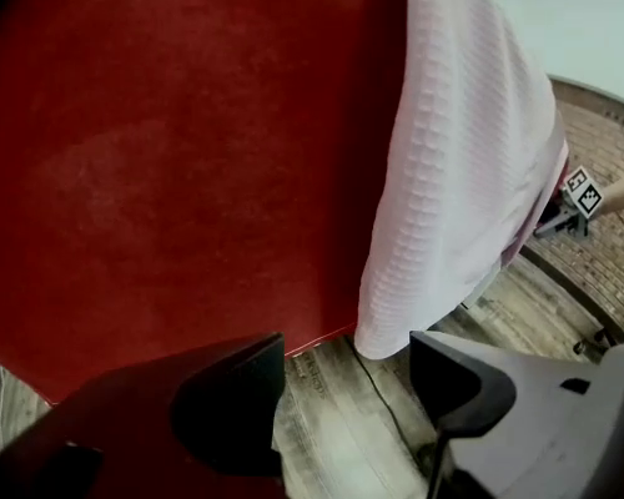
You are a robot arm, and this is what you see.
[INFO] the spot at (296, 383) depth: 55 centimetres
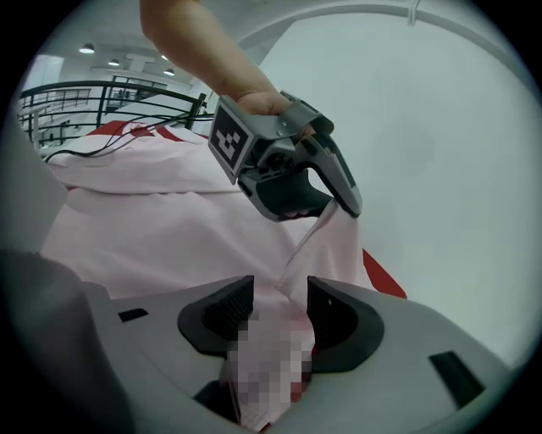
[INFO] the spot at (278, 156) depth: 11 centimetres
